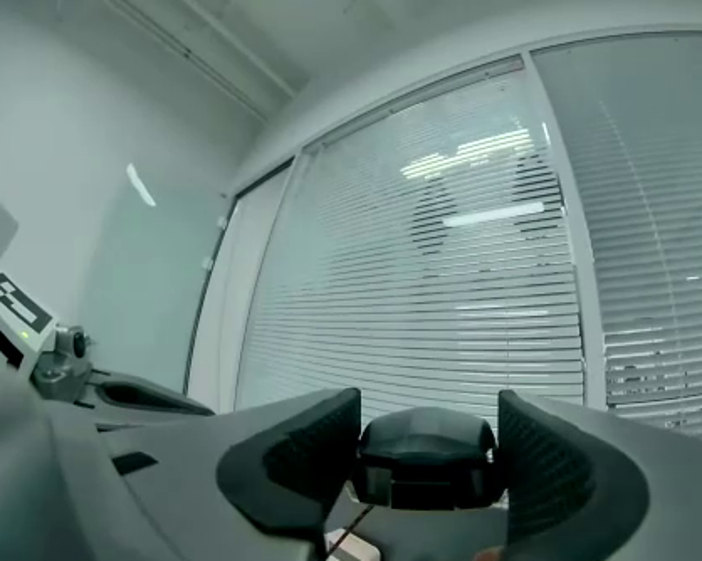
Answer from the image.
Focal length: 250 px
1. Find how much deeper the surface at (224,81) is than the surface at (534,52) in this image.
~158.1 cm.
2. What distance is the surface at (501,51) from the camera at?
~69.4 cm.
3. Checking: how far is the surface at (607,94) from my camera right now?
~38.5 cm.
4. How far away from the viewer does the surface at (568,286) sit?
~40.3 cm.
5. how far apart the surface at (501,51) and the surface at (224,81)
~265.3 cm.
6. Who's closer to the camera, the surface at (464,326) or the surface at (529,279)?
The surface at (529,279).
